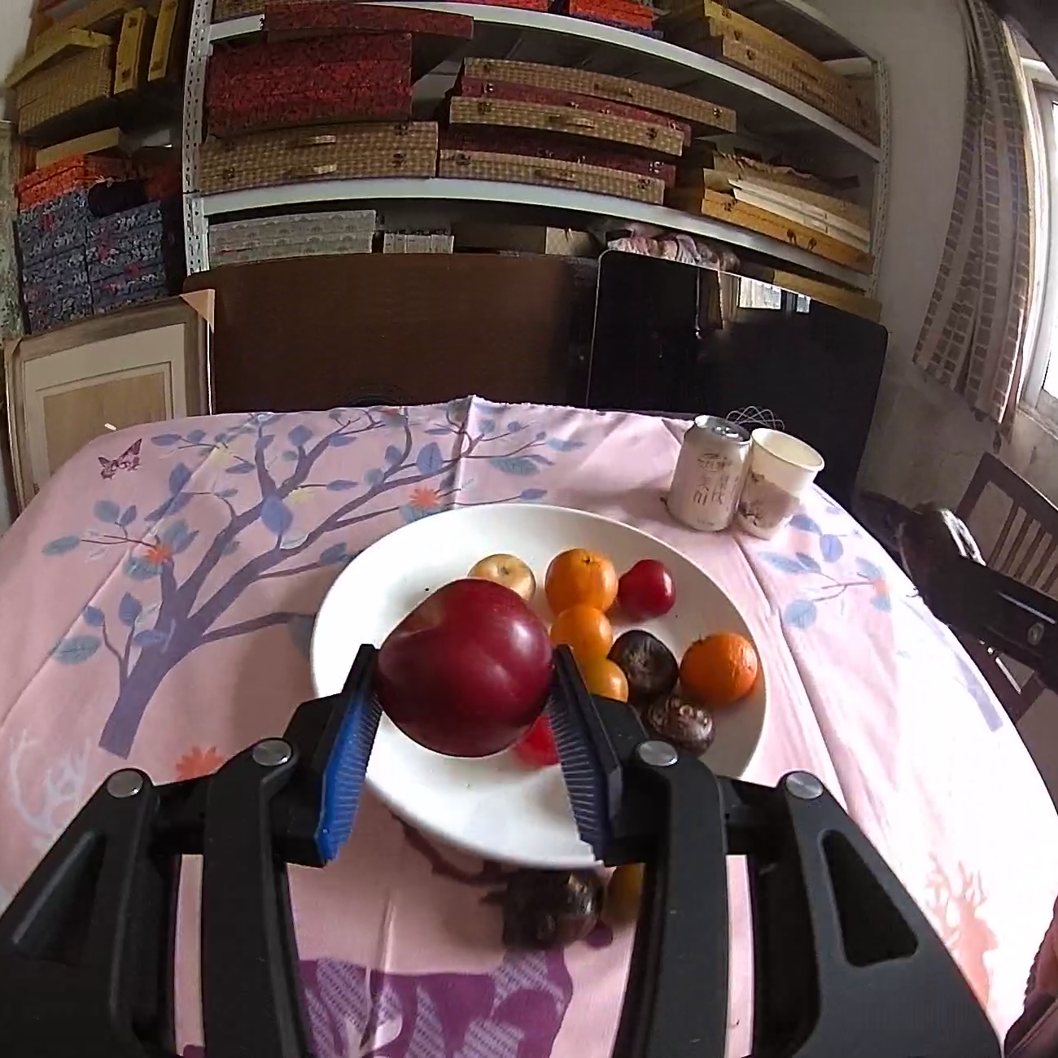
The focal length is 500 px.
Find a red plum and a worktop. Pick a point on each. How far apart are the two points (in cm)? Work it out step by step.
Red plum: pixel (466, 680), depth ≈ 9.8 cm
Worktop: pixel (63, 652), depth ≈ 25.4 cm
Difference across the image ≈ 27.6 cm
Depth difference = 25.4 - 9.8 = 15.6 cm
Total distance = sqrt(difference across the image^2 + depth difference^2) = sqrt(27.6^2 + 15.6^2) = 31.7 cm
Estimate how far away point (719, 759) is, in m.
0.211
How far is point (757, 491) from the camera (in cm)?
38.7
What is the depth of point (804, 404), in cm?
109.7
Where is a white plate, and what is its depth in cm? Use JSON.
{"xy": [389, 587], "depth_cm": 31.1}
